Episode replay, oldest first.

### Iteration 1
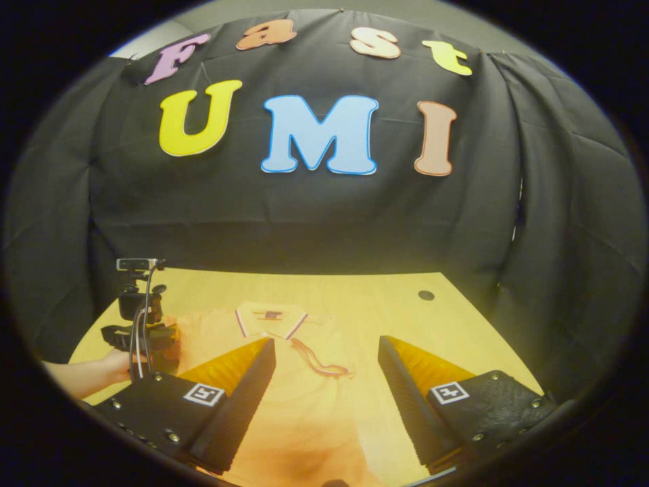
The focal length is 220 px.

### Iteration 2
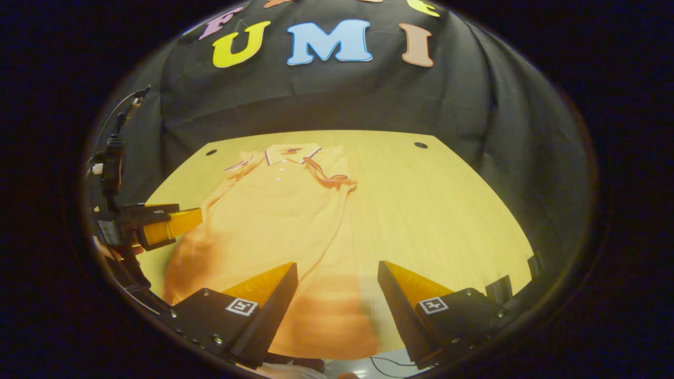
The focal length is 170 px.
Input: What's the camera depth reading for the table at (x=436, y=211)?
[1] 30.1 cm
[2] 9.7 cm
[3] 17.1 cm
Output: [1] 30.1 cm
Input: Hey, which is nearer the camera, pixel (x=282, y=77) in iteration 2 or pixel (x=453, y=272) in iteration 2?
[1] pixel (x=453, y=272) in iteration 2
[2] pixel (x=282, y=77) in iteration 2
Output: [1] pixel (x=453, y=272) in iteration 2
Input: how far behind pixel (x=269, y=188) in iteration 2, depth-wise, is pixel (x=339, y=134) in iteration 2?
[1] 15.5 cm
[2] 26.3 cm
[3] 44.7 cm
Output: [2] 26.3 cm
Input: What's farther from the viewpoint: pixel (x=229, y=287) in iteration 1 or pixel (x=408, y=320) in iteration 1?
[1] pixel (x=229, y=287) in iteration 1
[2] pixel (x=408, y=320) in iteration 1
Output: [1] pixel (x=229, y=287) in iteration 1
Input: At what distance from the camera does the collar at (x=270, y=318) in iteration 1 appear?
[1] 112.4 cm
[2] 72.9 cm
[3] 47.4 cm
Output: [3] 47.4 cm
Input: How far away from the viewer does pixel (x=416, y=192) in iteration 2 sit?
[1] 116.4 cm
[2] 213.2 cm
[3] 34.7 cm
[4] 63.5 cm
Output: [3] 34.7 cm
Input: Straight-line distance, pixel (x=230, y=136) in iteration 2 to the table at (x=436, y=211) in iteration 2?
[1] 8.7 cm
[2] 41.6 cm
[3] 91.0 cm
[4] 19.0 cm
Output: [3] 91.0 cm
